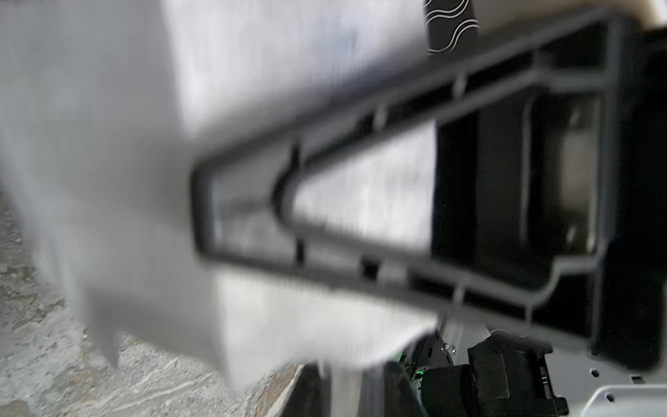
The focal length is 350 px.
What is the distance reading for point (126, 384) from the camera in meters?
0.21

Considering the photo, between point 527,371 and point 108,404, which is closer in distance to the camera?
point 108,404

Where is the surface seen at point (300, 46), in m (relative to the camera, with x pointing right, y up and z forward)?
(-0.006, 0.027, 0.061)

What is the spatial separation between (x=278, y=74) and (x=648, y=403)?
389 mm

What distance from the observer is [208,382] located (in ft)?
0.81

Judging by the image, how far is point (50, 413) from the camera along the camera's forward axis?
7.30 inches

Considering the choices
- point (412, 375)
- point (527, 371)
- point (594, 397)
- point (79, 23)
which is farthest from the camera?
point (412, 375)

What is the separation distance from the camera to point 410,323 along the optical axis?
3.06 inches

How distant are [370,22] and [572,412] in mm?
370

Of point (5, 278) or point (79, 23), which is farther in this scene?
point (5, 278)

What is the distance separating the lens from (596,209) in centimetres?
7.0

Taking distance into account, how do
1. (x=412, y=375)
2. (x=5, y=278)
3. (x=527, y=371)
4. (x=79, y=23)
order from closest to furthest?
(x=79, y=23) < (x=5, y=278) < (x=527, y=371) < (x=412, y=375)

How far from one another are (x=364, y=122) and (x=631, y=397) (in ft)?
1.21

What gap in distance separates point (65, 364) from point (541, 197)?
0.23 meters

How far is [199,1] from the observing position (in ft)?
0.18

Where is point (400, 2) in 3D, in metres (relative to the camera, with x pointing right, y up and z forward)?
(0.013, 0.037, 0.064)

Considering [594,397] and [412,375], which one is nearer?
[594,397]

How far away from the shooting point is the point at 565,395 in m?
0.31

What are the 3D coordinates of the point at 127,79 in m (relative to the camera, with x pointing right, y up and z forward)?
(-0.034, 0.020, 0.060)

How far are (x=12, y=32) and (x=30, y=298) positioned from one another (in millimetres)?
174

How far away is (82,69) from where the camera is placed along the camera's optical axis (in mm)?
62

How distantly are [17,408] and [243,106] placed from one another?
0.20m

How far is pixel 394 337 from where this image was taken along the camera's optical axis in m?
0.08
